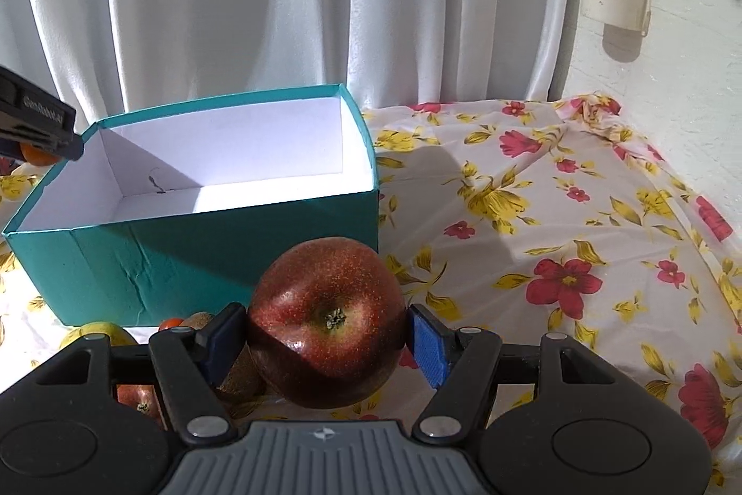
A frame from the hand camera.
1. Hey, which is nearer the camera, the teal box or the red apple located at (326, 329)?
The red apple.
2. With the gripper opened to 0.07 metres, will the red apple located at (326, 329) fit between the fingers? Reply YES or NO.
YES.
